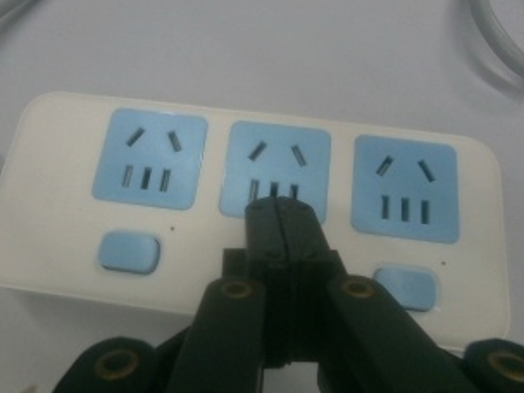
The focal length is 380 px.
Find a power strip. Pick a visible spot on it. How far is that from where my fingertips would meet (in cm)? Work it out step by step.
Where the fingertips would meet: at (272, 225), depth ≈ 11.2 cm
Power strip: at (135, 174), depth ≈ 12.4 cm
Forward = object depth − fingertip depth = 12.4 − 11.2 = 1.2 cm
Right of the fingertips ≈ -4.4 cm
Down from the fingertips ≈ -1.6 cm
Total distance = √(forward² + right² + down²) = √(1.2² + (-4.4)² + (-1.6)²) = 4.8 cm
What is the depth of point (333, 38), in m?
0.177
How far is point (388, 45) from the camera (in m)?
0.175
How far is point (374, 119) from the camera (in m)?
0.164
